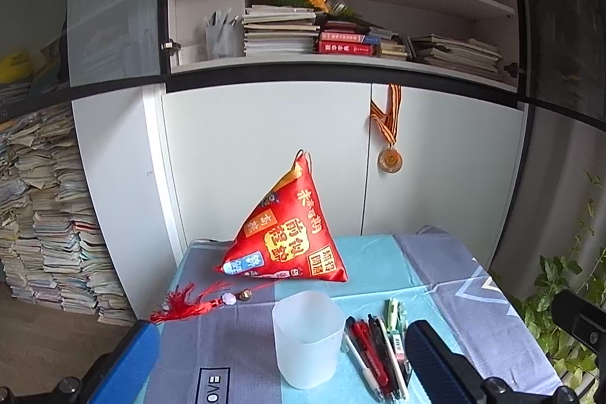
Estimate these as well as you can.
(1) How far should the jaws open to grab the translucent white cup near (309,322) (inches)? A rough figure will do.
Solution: 3
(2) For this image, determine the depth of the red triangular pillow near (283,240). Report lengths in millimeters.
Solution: 414
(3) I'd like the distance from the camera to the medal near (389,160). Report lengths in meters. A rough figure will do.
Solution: 0.70
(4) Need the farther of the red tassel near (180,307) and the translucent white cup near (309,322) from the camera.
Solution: red tassel
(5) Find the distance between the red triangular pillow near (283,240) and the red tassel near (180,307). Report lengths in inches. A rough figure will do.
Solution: 7
